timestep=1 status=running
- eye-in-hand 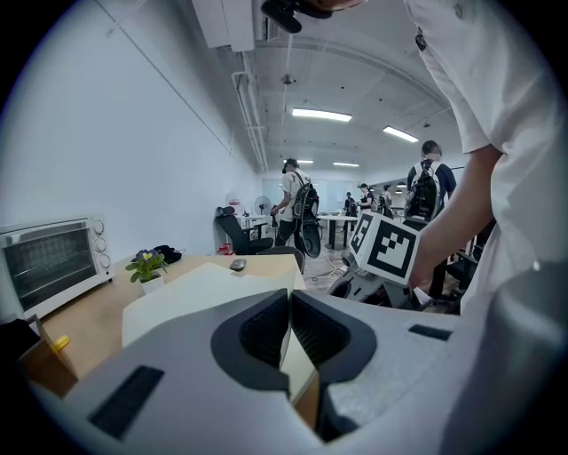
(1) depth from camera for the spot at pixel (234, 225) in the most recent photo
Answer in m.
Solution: 2.09 m
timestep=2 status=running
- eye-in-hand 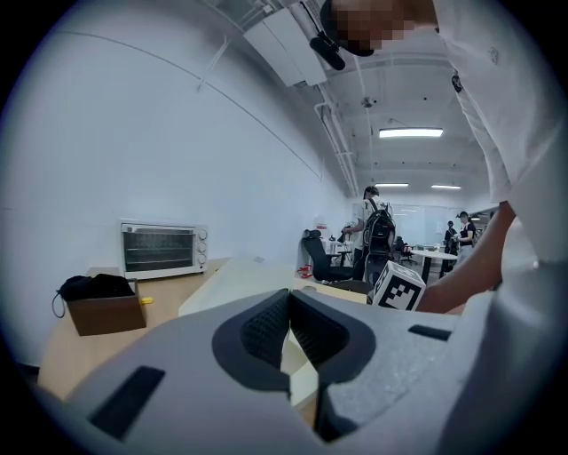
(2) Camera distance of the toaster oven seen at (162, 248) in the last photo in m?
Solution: 0.47 m
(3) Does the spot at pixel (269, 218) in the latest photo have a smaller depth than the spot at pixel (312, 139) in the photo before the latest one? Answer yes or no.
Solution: yes
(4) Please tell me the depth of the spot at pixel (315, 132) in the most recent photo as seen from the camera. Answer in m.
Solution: 2.40 m
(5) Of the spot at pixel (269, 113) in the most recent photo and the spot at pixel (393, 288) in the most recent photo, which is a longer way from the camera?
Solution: the spot at pixel (269, 113) in the most recent photo
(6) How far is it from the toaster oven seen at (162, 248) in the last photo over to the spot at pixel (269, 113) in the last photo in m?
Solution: 1.65 m
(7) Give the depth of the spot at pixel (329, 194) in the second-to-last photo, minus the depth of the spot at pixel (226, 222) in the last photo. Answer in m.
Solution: 3.83 m
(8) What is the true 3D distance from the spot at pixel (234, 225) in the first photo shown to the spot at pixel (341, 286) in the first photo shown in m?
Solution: 2.11 m
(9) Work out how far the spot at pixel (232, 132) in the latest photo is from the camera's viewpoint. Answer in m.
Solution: 0.96 m
